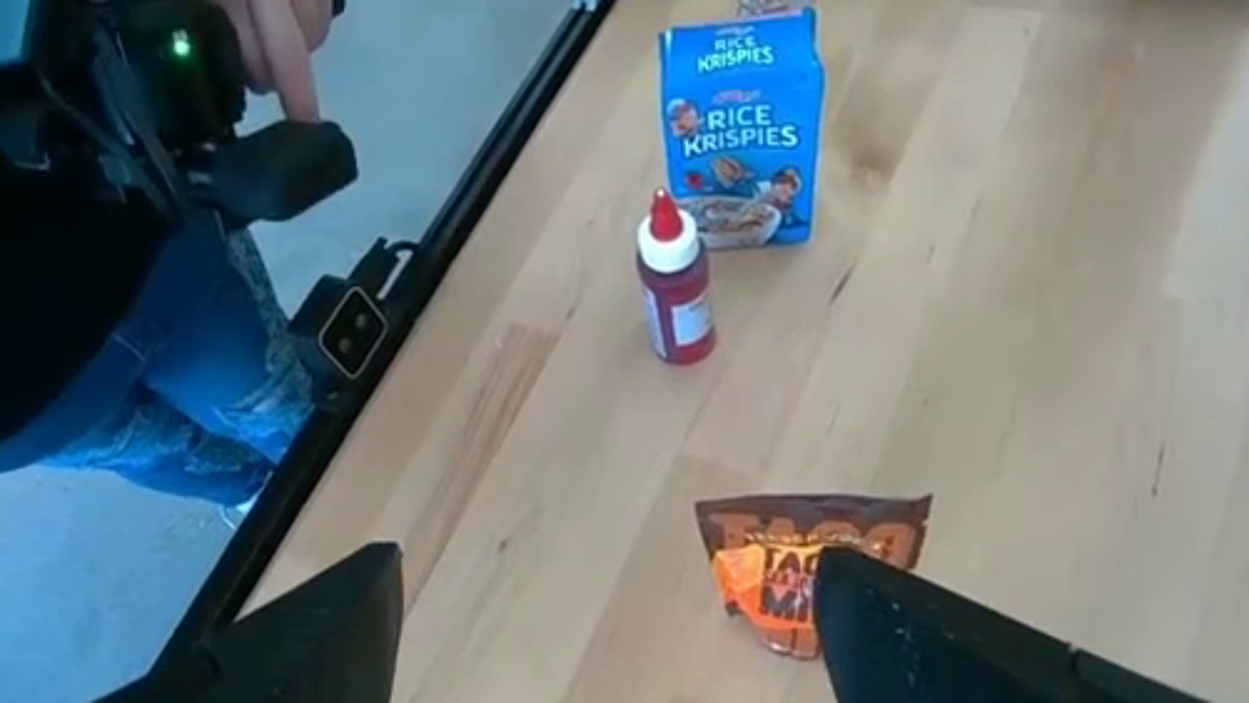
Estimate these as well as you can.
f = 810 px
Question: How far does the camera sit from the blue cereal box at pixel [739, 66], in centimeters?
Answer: Looks like 36.8 cm.

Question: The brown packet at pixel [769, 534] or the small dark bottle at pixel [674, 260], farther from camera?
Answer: The small dark bottle sits farther back.

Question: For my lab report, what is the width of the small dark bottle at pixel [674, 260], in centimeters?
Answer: 3.3 cm wide.

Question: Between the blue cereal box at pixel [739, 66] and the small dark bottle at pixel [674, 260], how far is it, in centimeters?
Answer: Estimated: 9.3 cm.

